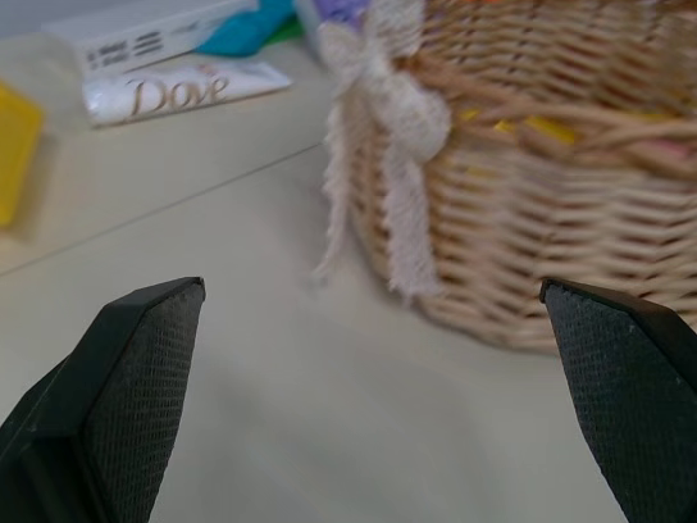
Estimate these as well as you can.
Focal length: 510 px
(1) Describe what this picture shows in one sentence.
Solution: Two dark gripper fingers reach over a pale surface towards a wicker basket with a lacy bow, with a white Dove package and other colourful items nearby.
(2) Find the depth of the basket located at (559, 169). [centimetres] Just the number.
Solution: 15.5
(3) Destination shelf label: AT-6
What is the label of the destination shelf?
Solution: AT-6
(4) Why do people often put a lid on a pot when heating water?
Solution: A lid keeps heat in, so the water boils faster.
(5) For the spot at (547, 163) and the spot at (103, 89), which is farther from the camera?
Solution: spot at (103, 89)
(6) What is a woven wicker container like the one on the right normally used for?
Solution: Holding or carrying things
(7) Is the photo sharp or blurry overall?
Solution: Rather blurry
